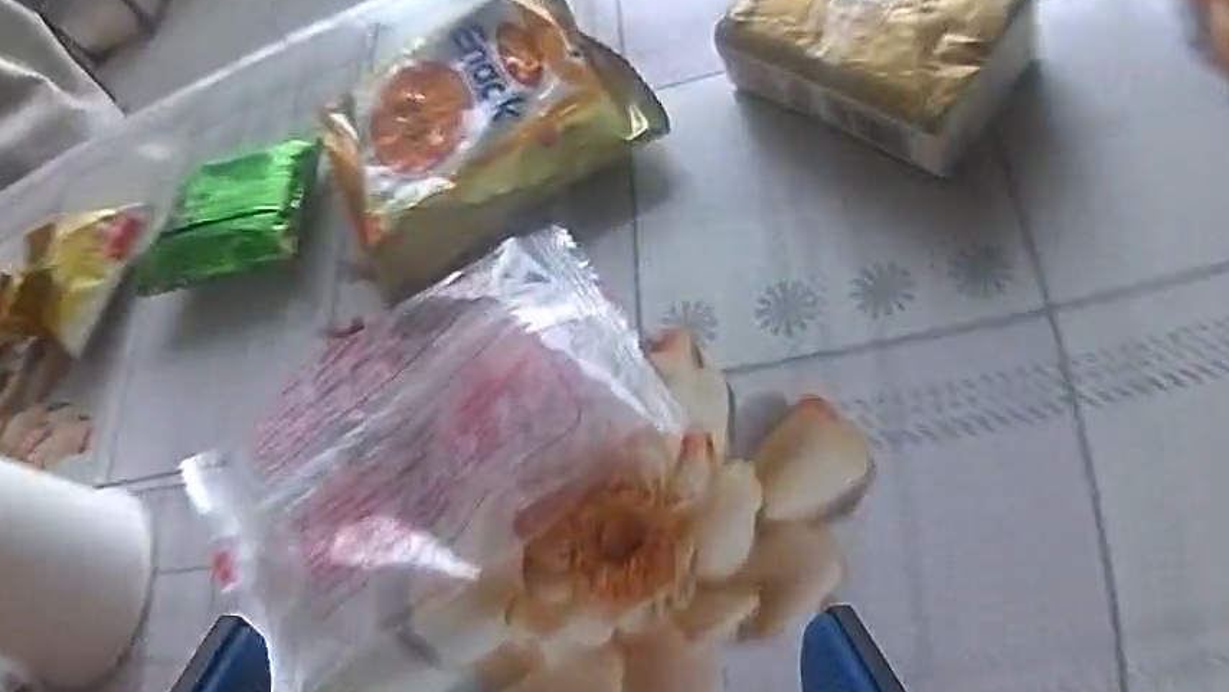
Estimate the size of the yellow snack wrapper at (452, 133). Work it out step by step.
Physical size ≈ 8.3 cm
Endpoints: (346, 202), (596, 42)
Size in the image = √((596 − 346)² + (202 − 42)²) = 297 px
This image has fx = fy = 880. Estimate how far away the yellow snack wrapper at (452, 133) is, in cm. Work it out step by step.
Depth = focal length × physical size / size in the image = 880 × 8.3 / 297 = 24.6 cm
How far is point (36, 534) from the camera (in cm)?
23.0
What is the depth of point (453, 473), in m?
0.202
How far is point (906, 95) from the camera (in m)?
0.179
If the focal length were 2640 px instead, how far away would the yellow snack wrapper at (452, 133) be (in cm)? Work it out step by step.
Depth = focal length × physical size / size in the image = 2640 × 8.3 / 297 = 73.8 cm
